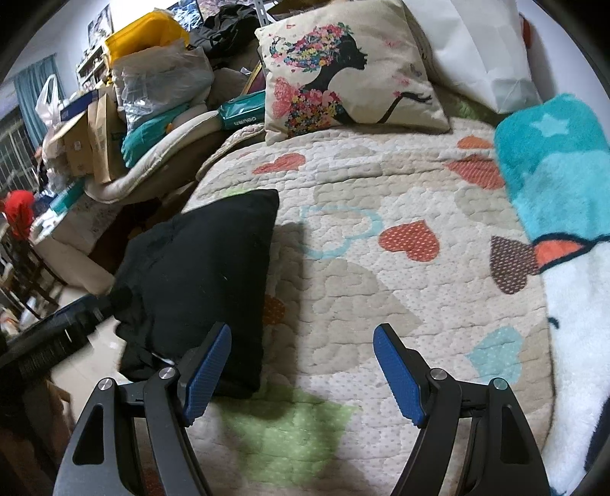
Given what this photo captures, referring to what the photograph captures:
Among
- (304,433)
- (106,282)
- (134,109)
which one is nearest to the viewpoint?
(304,433)

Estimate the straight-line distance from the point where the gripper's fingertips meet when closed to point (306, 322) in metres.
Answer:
0.06

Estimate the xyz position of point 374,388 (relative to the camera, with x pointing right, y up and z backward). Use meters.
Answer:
(0.051, -0.087, -0.141)

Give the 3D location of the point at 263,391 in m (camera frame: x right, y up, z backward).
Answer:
(-0.029, -0.097, -0.156)

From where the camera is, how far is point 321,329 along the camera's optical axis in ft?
0.60

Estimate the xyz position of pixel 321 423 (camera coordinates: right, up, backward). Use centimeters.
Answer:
(1.3, -10.9, -13.1)

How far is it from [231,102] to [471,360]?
71.7 cm

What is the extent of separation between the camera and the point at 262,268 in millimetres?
185

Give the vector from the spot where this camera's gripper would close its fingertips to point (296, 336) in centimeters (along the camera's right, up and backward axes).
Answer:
(-0.5, -2.3, -5.5)

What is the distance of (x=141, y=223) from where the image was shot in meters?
1.06

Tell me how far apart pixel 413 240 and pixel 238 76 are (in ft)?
2.96

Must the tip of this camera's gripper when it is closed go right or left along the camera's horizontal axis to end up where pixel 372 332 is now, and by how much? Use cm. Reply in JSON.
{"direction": "right", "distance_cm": 5.4}

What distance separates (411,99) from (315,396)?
1.508 feet

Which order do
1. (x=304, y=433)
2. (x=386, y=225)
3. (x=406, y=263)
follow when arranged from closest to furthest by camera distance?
(x=304, y=433) < (x=406, y=263) < (x=386, y=225)

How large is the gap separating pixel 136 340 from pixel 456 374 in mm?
257

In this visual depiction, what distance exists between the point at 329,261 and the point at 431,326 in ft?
0.38

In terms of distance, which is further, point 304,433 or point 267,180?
point 267,180

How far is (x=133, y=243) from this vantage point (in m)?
0.22

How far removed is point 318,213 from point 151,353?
0.758ft

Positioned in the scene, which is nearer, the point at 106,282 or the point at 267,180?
the point at 267,180

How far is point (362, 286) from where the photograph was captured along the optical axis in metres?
0.20

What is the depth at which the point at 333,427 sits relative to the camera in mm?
128

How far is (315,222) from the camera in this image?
269 mm

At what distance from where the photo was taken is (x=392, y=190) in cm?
27.3

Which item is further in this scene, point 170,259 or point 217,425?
point 170,259

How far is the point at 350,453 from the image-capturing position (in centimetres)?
11.2

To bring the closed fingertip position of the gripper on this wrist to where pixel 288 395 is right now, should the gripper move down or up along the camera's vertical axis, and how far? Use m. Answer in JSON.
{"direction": "down", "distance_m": 0.060}
